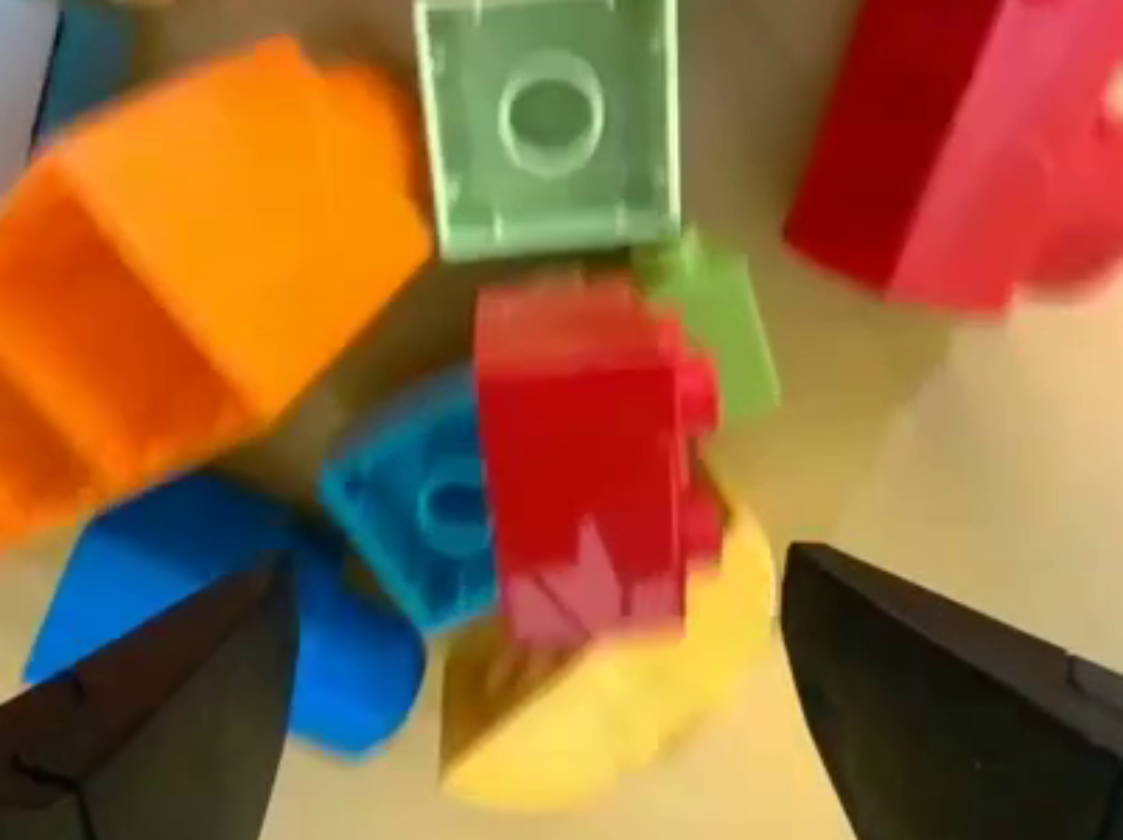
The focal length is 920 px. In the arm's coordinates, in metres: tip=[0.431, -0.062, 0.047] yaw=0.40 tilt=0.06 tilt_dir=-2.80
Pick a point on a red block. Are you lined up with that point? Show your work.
Red block: at (583, 463)
Spot straight below the gripper: (563, 599)
Gap right in the picture ≈ 0.000 m
Gap up in the picture ≈ 0.022 m
Picture right, in the arm's axes = (cos(yaw), sin(yaw)) = (cos(0.40), sin(0.40)) = (0.921, 0.389)
Picture up, in the arm's axes = (-sin(yaw), cos(yaw)) = (-0.389, 0.921)
Move = gap right × picture right + gap up × picture up = 0.000 × (0.921, 0.389) + 0.022 × (-0.389, 0.921) = (-0.009, 0.020) m
Target = tip + move = (0.431, -0.062) + (-0.009, 0.020) = (0.422, -0.042) m
Length of the move = √((-0.009)² + 0.020²) = 0.022 m
Lined up (within 0.02 m)? 0.022 ≥ 0.02, so no
